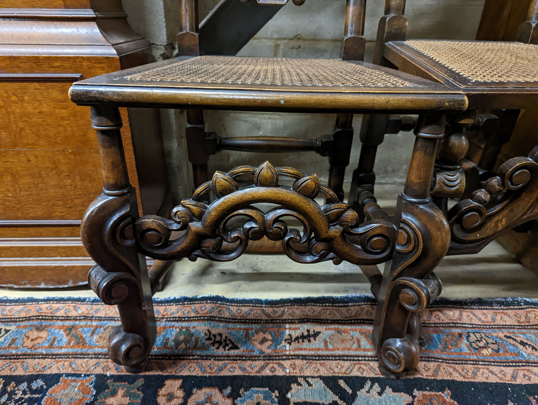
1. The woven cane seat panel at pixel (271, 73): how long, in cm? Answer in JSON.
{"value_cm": 42.7}
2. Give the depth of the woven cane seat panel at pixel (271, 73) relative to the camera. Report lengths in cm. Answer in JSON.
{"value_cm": 61.1}
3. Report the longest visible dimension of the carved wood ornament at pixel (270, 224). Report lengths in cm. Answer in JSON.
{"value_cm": 34.7}
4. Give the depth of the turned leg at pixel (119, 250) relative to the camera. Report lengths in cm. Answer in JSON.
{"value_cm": 56.4}
